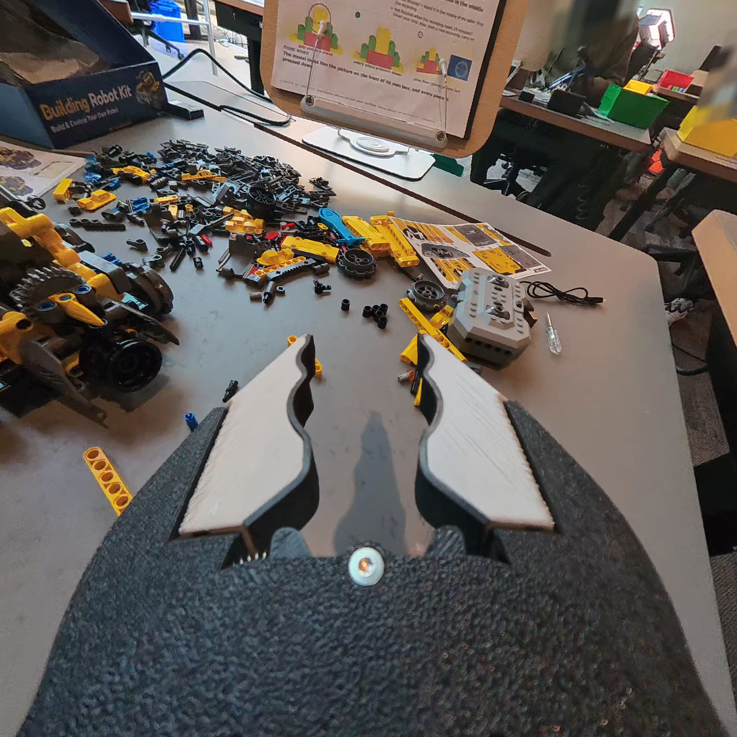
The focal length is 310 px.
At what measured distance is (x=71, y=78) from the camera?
0.356m

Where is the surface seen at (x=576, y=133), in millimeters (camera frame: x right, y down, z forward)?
(857, -969, 1273)

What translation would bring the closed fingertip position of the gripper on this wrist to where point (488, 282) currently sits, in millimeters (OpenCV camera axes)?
(110, -65, 131)

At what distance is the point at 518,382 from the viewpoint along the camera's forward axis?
0.855ft

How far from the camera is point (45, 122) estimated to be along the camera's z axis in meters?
0.343

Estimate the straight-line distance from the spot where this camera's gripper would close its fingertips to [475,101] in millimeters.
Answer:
497

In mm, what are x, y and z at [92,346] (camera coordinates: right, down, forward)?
(-143, -11, 160)

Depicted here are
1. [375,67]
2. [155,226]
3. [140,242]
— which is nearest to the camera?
[140,242]

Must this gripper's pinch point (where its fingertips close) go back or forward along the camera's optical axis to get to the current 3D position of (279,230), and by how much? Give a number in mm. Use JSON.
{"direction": "forward", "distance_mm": 192}

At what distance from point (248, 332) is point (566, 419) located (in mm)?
259

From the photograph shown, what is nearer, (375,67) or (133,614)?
(133,614)

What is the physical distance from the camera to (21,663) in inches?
4.54

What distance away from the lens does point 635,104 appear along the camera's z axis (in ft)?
4.515

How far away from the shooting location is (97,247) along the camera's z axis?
0.270 meters

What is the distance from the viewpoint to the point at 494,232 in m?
0.448

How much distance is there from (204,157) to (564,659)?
54.1 cm

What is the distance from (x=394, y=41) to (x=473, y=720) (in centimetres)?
61.8

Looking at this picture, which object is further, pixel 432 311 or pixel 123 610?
pixel 432 311

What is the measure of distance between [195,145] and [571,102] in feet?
5.022

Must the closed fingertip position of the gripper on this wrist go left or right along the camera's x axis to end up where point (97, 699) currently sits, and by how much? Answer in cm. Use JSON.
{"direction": "left", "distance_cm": 3.3}

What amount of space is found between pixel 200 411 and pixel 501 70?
588 mm

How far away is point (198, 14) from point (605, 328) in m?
6.541

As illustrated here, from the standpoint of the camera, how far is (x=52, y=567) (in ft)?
0.439

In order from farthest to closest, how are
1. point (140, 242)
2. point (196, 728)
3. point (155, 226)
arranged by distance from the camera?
point (155, 226) > point (140, 242) > point (196, 728)

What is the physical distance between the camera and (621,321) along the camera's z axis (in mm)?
354

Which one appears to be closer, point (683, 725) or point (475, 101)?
point (683, 725)

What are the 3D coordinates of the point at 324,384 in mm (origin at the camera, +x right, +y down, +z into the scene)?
(-31, 12, 222)
